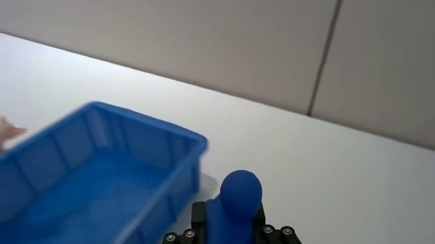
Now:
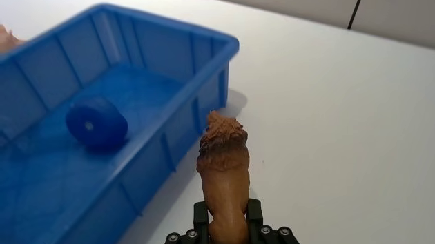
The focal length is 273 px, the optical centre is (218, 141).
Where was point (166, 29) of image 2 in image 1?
[147, 126]
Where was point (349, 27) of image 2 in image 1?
[308, 114]
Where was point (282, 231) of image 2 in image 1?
on the gripper
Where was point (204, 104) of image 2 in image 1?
[178, 193]
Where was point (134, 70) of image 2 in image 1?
[119, 155]
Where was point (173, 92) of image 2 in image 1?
[153, 177]
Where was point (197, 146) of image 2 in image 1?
hidden
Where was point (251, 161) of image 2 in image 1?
out of view
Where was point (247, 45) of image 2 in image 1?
[220, 130]
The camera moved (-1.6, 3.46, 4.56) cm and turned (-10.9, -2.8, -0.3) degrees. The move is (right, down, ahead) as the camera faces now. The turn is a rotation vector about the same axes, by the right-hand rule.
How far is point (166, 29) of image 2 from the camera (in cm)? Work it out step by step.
In image 1: (147, 126)
Lens distortion: small
Corrected for the turn = (147, 126) rotated by (10.9, 2.8, 0.3) degrees = (159, 73)
Shift in y = 73 − 29 = 44 px
Pixels from centre = 73 − 141 = -68 px
Depth = (focal length × move down − pixels from centre × move ahead) / shift = (273 × 3.46 − (-68) × 4.56) / 44 = (944.58 − (-310.08)) / 44 = 1254.66 / 44 = 28.5 cm
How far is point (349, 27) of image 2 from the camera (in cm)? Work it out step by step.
In image 1: (308, 114)
Lens distortion: small
Corrected for the turn = (308, 114) rotated by (10.9, 2.8, 0.3) degrees = (327, 59)
Shift in y = 59 − 27 = 32 px
Pixels from centre = 59 − 141 = -82 px
Depth = (focal length × move down − pixels from centre × move ahead) / shift = (273 × 3.46 − (-82) × 4.56) / 32 = (944.58 − (-373.92)) / 32 = 1318.5 / 32 = 41.2 cm
